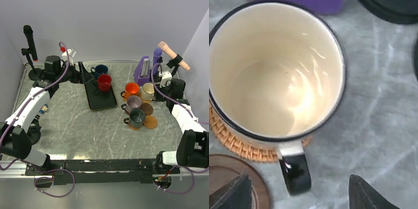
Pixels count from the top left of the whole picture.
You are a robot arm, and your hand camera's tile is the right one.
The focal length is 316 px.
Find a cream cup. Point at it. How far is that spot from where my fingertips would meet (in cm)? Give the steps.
Where the fingertips would meet: pixel (298, 183), depth ≈ 14.9 cm
Cream cup: pixel (274, 70), depth ≈ 26.8 cm
Forward = object depth − fingertip depth = 26.8 − 14.9 = 11.9 cm
Right of the fingertips ≈ -2.5 cm
Down from the fingertips ≈ -8.2 cm
Total distance = √(forward² + right² + down²) = √(11.9² + (-2.5)² + (-8.2)²) = 14.7 cm
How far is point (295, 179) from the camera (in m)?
0.200
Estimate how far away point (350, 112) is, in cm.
29.3
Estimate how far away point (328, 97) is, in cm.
21.4
